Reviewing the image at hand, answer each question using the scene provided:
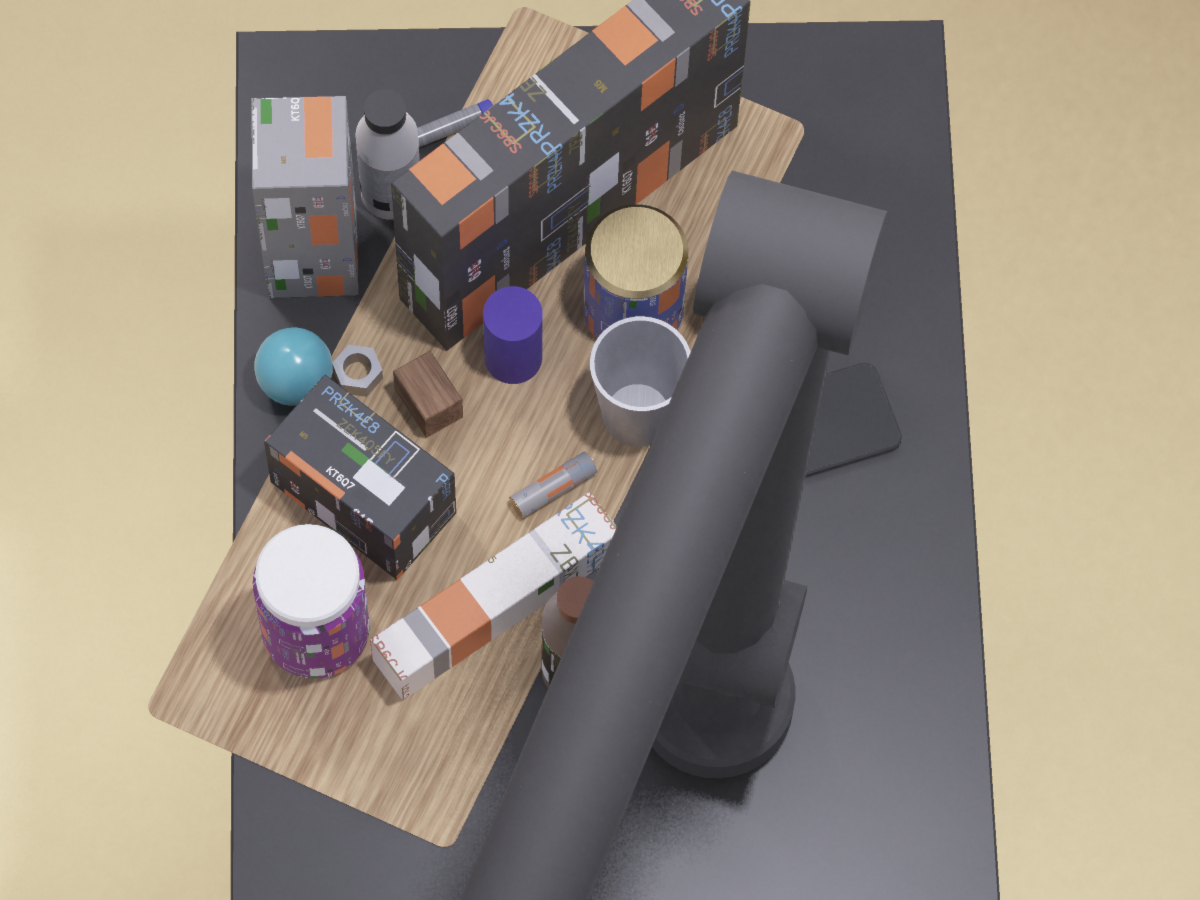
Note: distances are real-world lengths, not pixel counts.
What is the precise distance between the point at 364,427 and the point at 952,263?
1.539 feet

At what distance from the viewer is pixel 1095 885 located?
3.67m

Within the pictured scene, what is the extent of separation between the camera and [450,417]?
2.97 metres

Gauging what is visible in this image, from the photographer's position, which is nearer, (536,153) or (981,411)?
(536,153)

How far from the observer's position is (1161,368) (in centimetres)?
385.7

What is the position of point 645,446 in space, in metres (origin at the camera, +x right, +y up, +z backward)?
(0.033, 0.003, -2.975)

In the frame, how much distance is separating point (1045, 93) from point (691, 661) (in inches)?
54.53

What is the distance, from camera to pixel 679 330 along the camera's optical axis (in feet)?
9.87

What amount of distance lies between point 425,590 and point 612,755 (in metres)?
0.72

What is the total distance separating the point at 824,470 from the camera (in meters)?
2.97

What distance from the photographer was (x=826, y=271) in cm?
229.0

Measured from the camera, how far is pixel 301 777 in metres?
2.88

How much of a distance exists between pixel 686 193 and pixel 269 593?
482 millimetres

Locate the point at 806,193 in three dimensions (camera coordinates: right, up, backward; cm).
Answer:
(11.8, 14.6, -232.2)

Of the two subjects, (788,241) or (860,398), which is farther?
(860,398)

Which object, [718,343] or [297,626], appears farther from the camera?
[297,626]

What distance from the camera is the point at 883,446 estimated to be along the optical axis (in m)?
2.97

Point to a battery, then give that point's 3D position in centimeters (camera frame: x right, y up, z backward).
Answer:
(553,484), at (-3.4, -2.5, -294.4)
